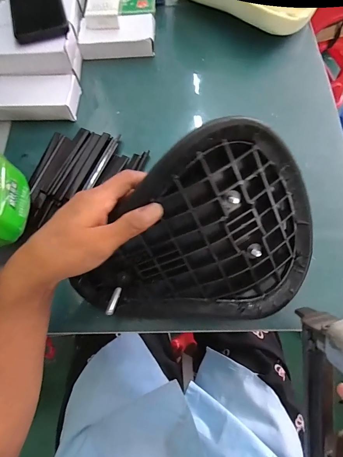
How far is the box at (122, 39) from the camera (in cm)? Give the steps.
Edge pixels: (78, 39), (155, 35)
Real size ≈ 13.2 cm
Apparent size = √((155 − 78)² + (39 − 35)²) = 77 px
Focal length ≈ 280 px
Distance = focal length × real size ÷ apparent size = 280 × 13.2 ÷ 77 = 48.0 cm
